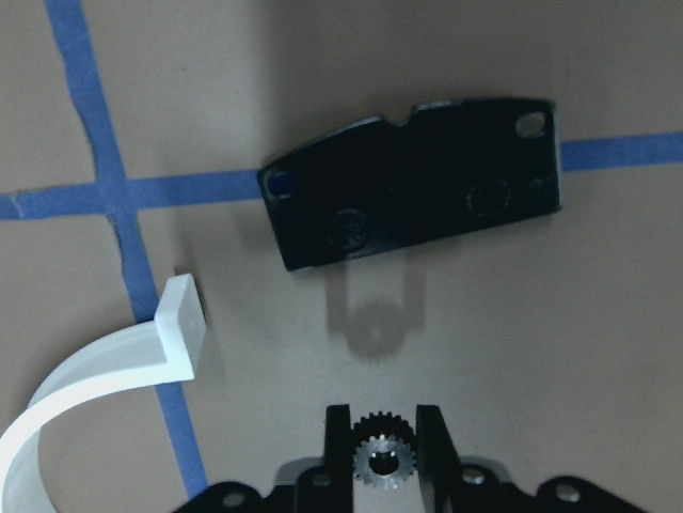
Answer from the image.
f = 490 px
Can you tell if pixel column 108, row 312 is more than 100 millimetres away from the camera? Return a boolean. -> True
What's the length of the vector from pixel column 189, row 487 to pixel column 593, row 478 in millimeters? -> Close to 174 millimetres.
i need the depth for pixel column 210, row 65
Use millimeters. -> 140 millimetres or so.
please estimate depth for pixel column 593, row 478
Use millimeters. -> Looks like 215 millimetres.
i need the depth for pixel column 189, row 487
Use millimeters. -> About 206 millimetres from the camera.
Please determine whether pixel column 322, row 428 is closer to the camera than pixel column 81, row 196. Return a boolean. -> False
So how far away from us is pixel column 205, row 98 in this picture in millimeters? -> The depth is 143 millimetres.
